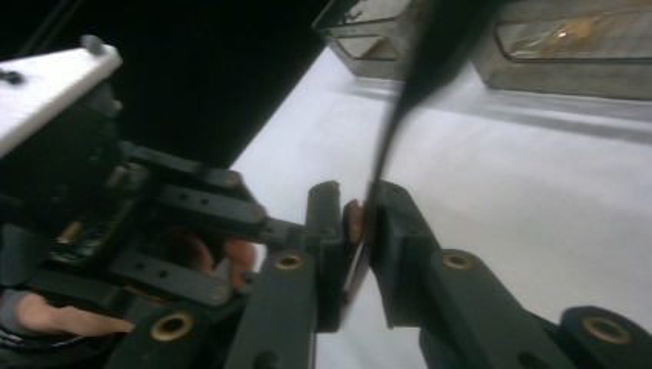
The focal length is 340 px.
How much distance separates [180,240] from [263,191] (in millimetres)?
243

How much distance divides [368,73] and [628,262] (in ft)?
0.93

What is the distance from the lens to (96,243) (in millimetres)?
127

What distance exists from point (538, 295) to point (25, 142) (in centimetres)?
21.9

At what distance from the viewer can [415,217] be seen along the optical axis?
0.08 metres

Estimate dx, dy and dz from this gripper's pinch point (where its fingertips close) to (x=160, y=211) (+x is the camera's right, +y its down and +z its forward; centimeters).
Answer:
(-8.3, 0.6, 3.9)

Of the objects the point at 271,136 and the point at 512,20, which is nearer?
the point at 512,20

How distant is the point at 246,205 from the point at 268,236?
1.8cm

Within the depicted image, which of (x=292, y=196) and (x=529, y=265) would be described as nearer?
(x=529, y=265)

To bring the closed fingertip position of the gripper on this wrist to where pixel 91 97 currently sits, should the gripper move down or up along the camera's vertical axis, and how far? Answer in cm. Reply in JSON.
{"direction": "up", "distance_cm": 4.1}

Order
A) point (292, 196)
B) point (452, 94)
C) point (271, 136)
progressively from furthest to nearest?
point (271, 136) > point (292, 196) > point (452, 94)

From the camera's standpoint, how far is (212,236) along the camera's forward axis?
16.8cm

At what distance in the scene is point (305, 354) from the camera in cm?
4.7

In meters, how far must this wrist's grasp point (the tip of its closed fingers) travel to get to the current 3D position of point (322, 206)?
0.02

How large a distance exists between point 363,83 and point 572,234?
0.888ft

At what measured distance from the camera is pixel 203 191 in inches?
6.14

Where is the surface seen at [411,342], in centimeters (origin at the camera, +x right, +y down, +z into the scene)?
(4.9, 9.0, 19.0)

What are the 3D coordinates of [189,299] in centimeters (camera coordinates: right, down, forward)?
(-4.9, 4.1, 12.0)

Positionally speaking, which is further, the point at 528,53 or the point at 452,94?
the point at 452,94

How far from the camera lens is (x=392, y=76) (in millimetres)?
337

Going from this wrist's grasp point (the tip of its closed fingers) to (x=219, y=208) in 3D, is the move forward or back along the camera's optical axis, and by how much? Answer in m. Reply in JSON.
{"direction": "forward", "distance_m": 0.034}

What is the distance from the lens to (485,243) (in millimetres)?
192

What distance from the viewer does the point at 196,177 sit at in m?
0.15

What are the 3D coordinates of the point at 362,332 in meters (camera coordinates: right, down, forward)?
(0.024, 0.095, 0.214)

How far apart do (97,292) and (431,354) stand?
115 mm

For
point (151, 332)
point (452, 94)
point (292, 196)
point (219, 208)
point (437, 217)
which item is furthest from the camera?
point (292, 196)

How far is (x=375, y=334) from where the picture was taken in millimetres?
207
